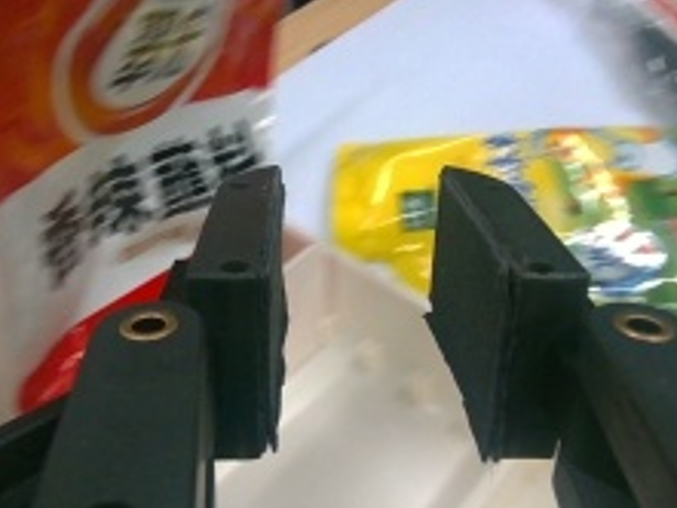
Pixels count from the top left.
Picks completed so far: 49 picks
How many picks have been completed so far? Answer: So far, 49 picks have been completed.
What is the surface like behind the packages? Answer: It is a plain, pale white surface with a bit of brown showing at the top edge.
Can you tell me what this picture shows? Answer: A black two-fingered gripper is held open above a pale, open box, with a red and white package on the left and a shiny yellow and green package on the right.
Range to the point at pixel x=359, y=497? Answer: Maybe 241 mm.
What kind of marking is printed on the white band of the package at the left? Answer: It has large, dark characters that look like Chinese writing.
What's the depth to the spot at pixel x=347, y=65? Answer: About 479 mm.
